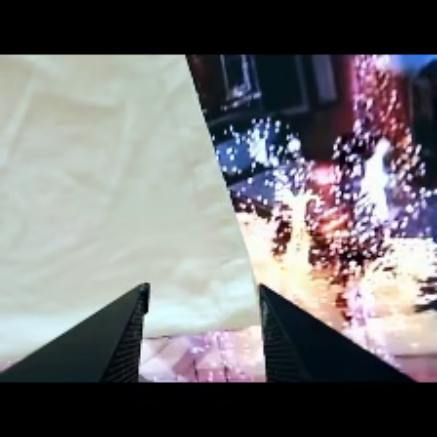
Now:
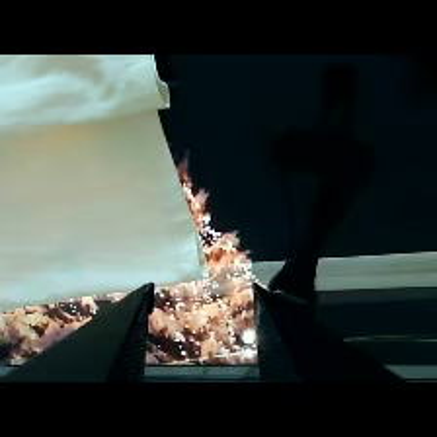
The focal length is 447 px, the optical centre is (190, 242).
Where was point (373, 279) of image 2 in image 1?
out of view
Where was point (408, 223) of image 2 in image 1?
out of view
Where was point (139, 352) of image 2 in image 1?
on the gripper
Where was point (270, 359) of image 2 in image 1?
on the gripper
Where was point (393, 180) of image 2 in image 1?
out of view
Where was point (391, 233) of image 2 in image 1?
out of view
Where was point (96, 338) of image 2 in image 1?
on the gripper
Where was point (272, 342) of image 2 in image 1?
on the gripper
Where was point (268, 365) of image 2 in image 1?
on the gripper
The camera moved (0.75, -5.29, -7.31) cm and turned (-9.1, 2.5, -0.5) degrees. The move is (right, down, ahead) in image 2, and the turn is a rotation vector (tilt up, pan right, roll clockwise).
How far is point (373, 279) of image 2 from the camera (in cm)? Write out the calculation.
Same point in image 1: out of view, so can't triangulate
Depth: about 36.0 cm
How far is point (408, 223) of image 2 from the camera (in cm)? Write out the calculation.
Same point in image 1: out of view, so can't triangulate
Depth: about 34.2 cm
